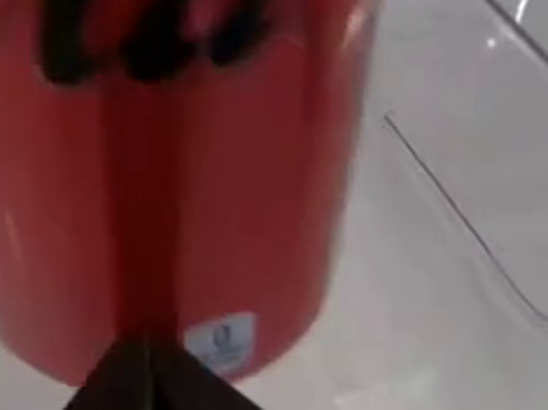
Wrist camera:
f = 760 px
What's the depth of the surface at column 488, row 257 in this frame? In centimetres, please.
26
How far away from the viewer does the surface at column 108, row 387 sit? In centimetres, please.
8
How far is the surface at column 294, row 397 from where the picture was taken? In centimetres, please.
22
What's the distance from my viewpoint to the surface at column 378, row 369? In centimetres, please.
23
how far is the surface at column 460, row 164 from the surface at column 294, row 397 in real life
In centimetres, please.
11
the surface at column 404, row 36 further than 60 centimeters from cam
No.
